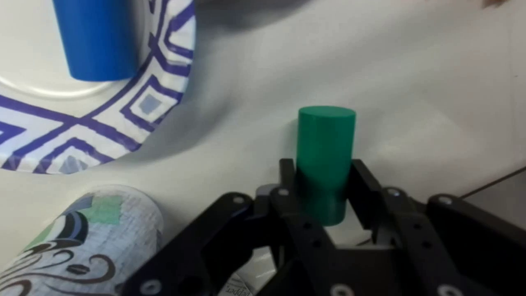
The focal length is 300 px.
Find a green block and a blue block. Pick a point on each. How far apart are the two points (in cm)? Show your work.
Green block: pixel (326, 135), depth ≈ 14.8 cm
Blue block: pixel (98, 40), depth ≈ 13.2 cm
Gap across the image ≈ 11.1 cm
Depth gap = 14.8 − 13.2 = 1.6 cm
Distance = √(gap across the image² + depth gap²) = √(11.1² + 1.6²) = 11.2 cm
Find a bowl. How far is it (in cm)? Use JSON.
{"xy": [78, 132], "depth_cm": 15.5}
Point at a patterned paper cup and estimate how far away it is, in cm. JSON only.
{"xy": [123, 226], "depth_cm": 16.0}
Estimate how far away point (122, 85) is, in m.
0.16
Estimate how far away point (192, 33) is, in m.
0.12
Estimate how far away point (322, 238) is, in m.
0.09
